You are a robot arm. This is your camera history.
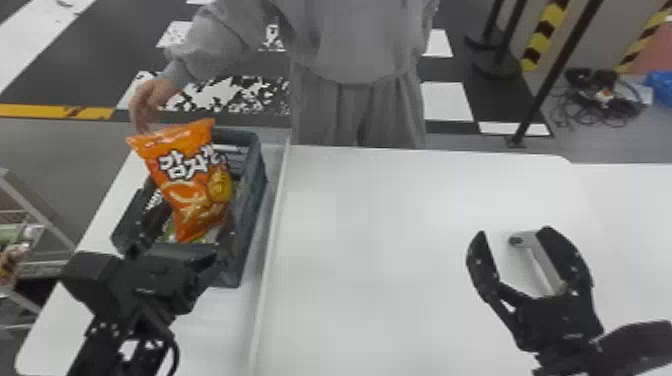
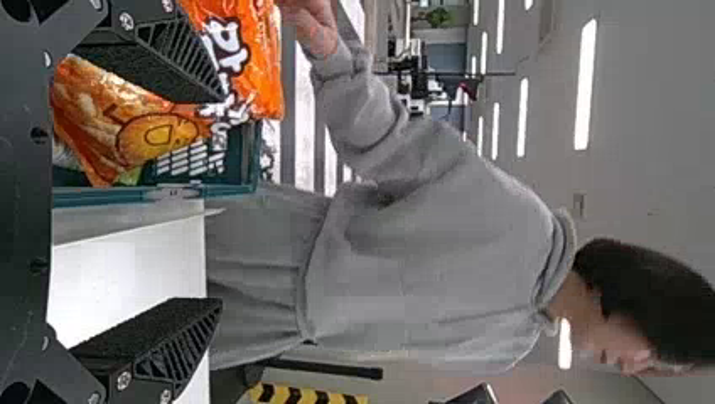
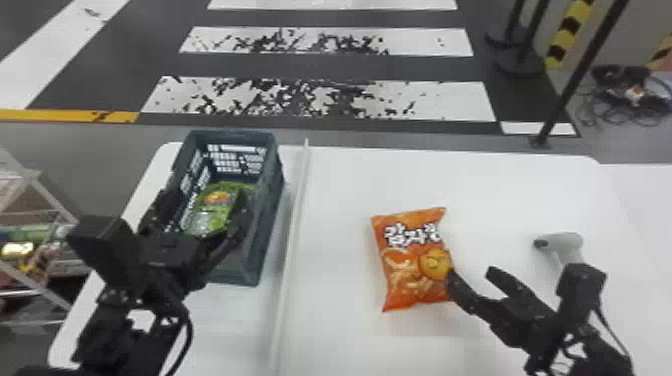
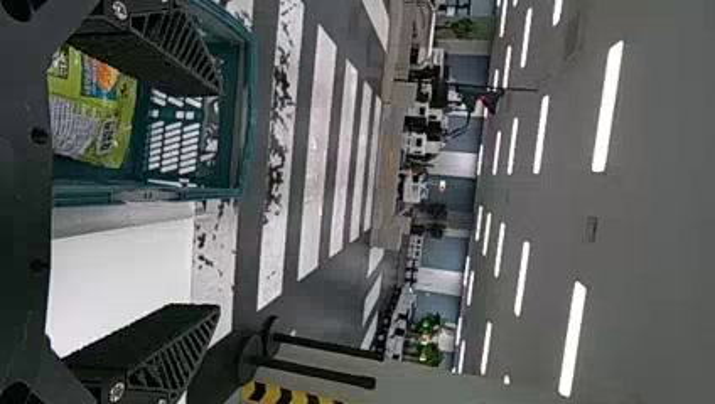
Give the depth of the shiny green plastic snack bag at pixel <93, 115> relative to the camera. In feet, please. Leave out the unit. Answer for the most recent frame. 1.2
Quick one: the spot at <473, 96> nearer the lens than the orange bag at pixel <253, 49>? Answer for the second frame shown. No
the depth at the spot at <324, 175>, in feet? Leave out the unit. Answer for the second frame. 13.4
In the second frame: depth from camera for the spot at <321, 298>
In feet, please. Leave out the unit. 2.2
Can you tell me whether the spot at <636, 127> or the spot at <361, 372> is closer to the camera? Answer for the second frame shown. spot at <361, 372>
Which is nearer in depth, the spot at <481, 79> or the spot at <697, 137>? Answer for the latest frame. spot at <697, 137>
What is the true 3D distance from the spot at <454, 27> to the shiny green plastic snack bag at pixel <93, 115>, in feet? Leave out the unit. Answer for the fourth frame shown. 49.1
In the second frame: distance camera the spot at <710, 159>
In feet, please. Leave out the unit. 6.7
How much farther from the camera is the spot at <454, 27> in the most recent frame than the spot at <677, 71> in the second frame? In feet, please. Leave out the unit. 36.2
